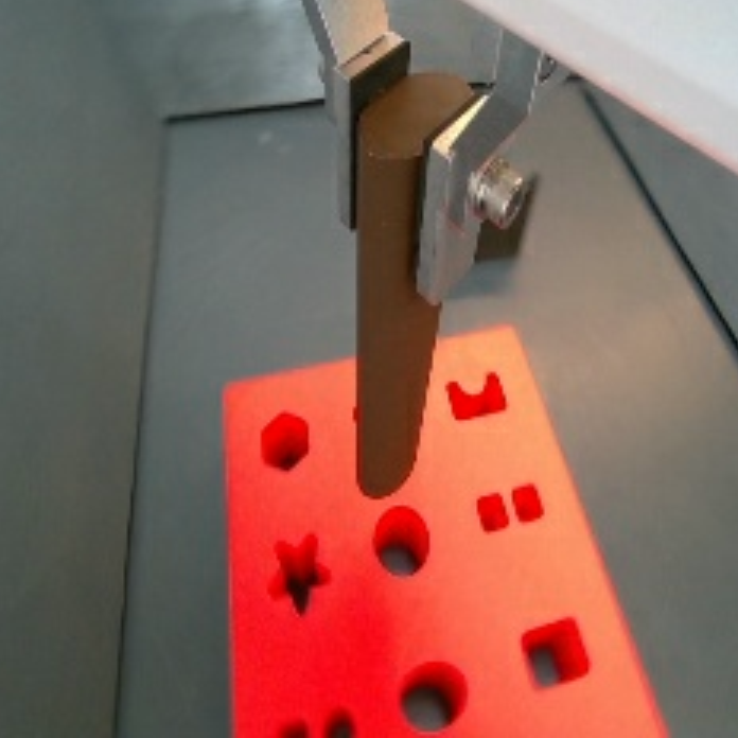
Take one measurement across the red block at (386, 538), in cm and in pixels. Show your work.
Real size ≈ 22.8 cm
Edges: (231, 544), (590, 532)
Apparent size = √((590 - 231)² + (544 - 532)²) = 359 px
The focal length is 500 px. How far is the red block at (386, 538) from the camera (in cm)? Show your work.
Depth = focal length × real size / apparent size = 500 × 22.8 / 359 = 31.8 cm
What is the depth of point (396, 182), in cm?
12.0
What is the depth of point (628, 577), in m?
0.354
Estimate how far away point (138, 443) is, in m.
0.394
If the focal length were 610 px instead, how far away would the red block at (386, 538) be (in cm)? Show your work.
Depth = focal length × real size / apparent size = 610 × 22.8 / 359 = 38.7 cm
